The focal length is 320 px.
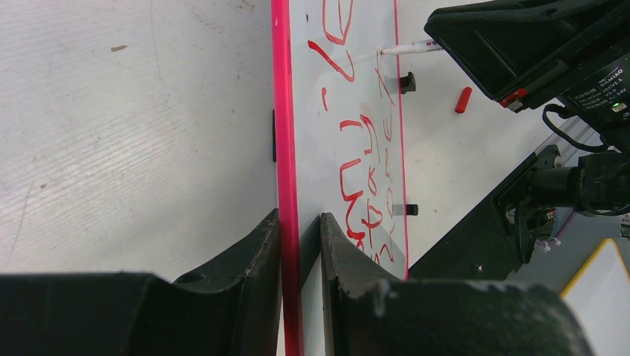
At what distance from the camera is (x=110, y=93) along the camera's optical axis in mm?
260

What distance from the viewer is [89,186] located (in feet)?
0.826

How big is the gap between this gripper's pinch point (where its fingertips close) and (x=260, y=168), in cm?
17.6

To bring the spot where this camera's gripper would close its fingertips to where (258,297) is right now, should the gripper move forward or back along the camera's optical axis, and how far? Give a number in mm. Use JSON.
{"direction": "back", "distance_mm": 80}

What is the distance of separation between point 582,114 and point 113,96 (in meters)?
0.376

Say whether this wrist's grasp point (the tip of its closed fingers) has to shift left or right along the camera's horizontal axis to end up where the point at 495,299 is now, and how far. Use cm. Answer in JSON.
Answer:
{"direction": "right", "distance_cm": 2.4}

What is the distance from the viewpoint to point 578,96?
0.234m

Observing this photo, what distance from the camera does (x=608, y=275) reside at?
0.630 m

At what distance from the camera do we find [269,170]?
32.1 centimetres

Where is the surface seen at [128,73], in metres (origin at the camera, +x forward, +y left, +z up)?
(0.267, 0.155, 0.091)

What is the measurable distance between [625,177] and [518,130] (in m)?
0.157

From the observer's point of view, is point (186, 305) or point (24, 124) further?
point (24, 124)

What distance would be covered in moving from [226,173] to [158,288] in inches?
10.89

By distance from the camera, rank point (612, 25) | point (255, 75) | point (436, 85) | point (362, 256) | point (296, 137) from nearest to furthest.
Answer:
point (362, 256)
point (296, 137)
point (612, 25)
point (255, 75)
point (436, 85)

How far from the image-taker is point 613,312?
63.3cm

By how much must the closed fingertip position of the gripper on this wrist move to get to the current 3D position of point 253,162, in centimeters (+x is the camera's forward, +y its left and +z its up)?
(16.5, 5.3, 3.6)

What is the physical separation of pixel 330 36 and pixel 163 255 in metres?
0.222

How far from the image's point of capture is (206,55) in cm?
29.7

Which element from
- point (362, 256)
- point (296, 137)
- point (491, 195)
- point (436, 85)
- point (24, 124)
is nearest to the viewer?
point (362, 256)

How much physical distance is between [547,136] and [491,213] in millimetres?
209

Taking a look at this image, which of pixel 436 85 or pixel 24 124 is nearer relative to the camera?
pixel 24 124

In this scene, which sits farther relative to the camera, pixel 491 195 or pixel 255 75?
pixel 491 195

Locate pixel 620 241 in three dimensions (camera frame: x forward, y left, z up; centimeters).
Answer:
(66.3, -64.1, -12.4)

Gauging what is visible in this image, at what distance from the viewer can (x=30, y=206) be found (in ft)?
0.770

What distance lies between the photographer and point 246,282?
0.229ft

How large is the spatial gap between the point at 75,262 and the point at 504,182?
547mm

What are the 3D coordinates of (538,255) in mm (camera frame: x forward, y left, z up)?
(533, -378, -123)
